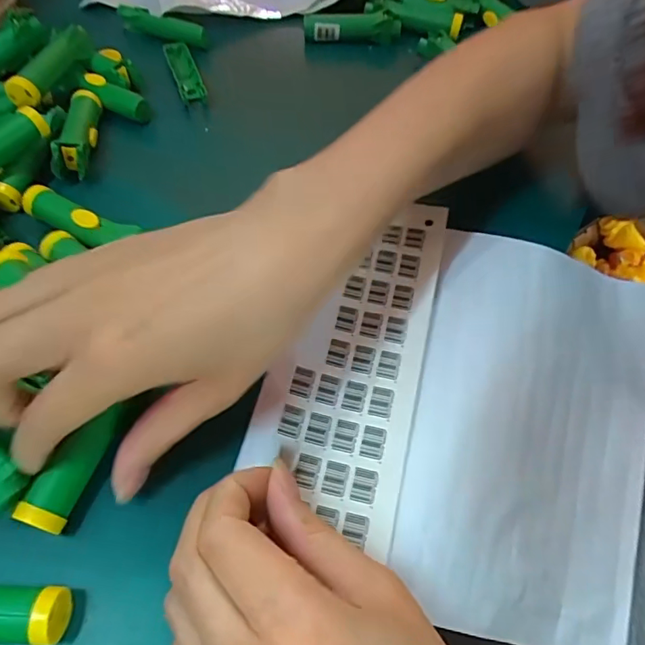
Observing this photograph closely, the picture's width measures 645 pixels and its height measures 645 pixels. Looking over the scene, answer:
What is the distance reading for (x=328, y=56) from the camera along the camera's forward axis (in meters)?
0.427

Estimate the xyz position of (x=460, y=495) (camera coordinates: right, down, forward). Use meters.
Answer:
(0.062, 0.078, 0.229)

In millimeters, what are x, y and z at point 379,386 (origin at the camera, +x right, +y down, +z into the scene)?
(28, 31, 248)

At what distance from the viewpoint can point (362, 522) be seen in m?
0.217

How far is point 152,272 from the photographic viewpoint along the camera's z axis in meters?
0.178

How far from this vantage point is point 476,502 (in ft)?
0.759

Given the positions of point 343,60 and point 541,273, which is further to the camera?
point 343,60

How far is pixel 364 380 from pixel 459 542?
0.272ft

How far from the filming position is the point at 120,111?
35.9 centimetres

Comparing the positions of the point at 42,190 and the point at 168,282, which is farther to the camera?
the point at 42,190

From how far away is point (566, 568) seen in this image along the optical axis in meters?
0.254

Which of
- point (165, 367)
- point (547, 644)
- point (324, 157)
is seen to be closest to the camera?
point (165, 367)

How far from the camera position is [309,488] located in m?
0.225

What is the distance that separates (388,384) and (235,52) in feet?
1.092

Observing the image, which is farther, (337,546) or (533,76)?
(533,76)

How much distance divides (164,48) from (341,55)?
0.144 m

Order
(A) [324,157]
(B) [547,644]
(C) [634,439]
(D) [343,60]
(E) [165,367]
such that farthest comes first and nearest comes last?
(D) [343,60] → (C) [634,439] → (B) [547,644] → (A) [324,157] → (E) [165,367]

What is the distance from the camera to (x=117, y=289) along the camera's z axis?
0.569ft

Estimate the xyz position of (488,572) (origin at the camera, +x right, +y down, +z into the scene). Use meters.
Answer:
(0.075, 0.114, 0.230)

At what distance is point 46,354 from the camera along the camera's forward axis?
0.176 meters

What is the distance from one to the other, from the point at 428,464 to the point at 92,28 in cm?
46.0

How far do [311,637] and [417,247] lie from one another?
20.0 centimetres

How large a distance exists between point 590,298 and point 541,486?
0.118 metres
